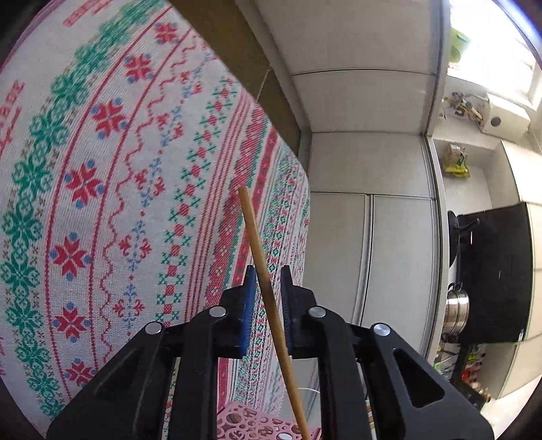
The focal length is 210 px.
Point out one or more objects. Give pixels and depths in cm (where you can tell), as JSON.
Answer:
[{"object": "steel pot", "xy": [457, 307]}, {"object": "pink lattice holder", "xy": [257, 423]}, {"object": "cross-stitch tablecloth", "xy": [101, 169], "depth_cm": 6.6}, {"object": "wooden chopstick", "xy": [260, 270], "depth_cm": 13.0}]

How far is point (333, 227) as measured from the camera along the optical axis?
2.899 ft

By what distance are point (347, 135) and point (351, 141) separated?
48 millimetres

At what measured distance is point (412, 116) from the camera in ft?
2.475

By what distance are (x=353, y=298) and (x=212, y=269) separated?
2.502ft

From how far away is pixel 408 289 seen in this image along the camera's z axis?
2.206 ft

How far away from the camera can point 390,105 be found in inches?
29.52

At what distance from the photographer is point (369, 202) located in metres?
0.854

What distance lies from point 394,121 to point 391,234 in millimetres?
573

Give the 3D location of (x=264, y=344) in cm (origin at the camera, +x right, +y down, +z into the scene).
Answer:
(-0.8, 16.2, 24.4)

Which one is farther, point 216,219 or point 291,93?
point 291,93

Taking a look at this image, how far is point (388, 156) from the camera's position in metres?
0.880

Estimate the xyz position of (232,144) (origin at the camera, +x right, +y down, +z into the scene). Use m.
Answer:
(-0.028, -0.055, 0.142)

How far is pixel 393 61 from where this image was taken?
1.729ft

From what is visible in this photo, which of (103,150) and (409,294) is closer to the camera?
(103,150)

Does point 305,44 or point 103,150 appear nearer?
point 103,150

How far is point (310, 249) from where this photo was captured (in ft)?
2.932

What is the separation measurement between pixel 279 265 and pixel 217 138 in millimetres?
182
